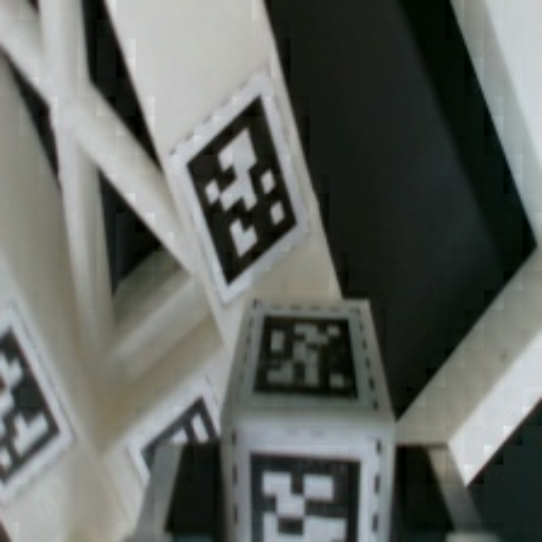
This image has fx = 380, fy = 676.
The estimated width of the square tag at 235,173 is 2.6 cm.
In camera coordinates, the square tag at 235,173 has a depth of 9.5 cm.
